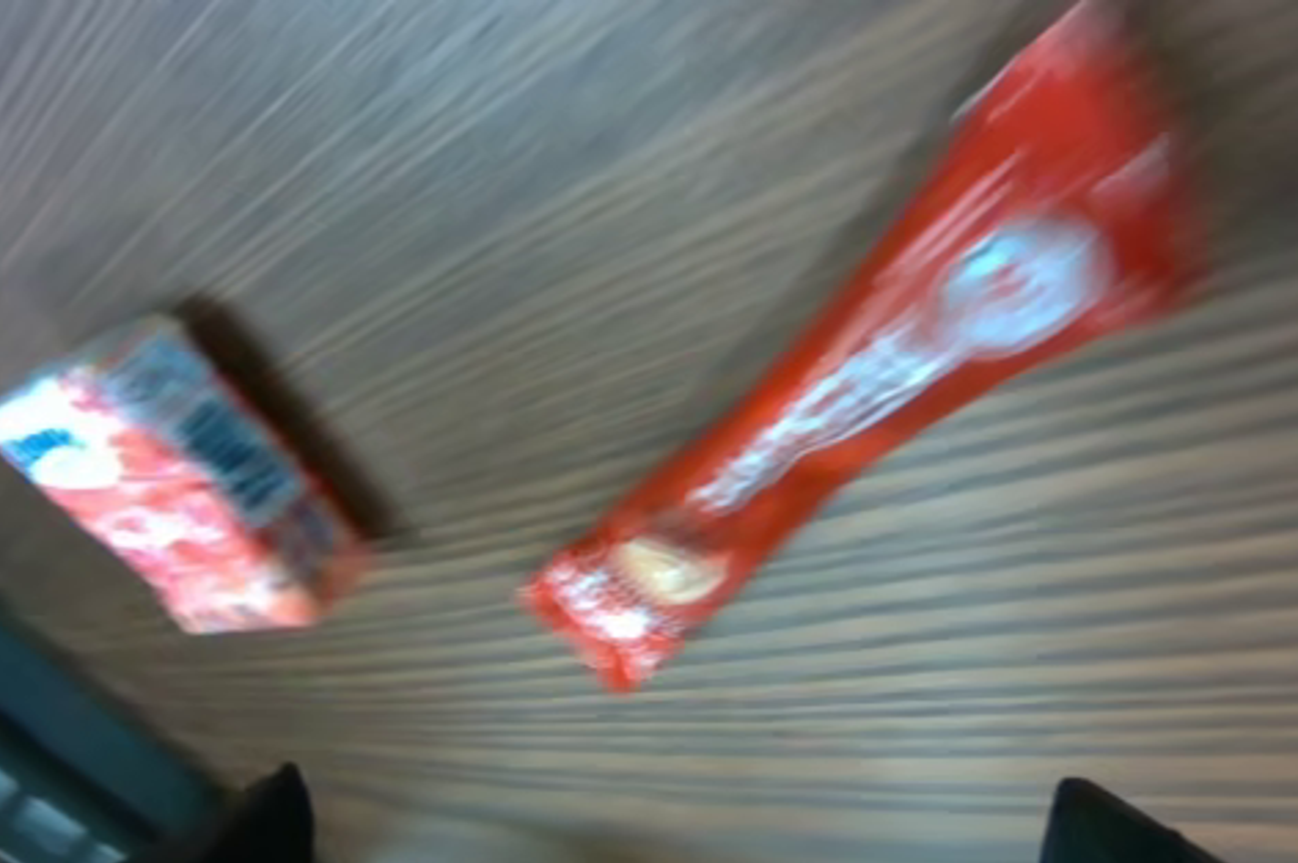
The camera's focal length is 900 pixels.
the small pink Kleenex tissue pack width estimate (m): 0.073
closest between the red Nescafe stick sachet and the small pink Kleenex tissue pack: red Nescafe stick sachet
